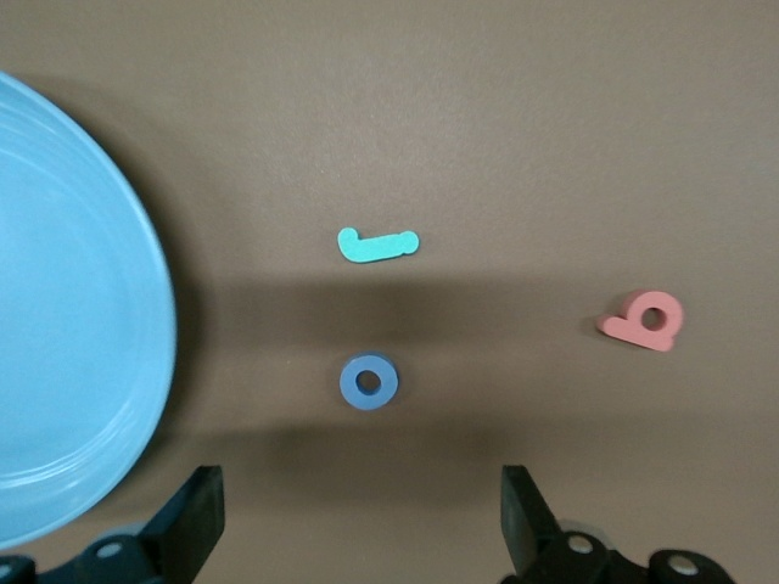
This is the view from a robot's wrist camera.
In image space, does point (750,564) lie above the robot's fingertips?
no
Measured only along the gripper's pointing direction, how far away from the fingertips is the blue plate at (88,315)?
approx. 1.5 in
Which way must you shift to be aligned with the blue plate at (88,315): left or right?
left
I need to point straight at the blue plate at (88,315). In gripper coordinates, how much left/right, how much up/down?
left 4.6 in, up 2.0 in
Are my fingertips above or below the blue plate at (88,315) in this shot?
below
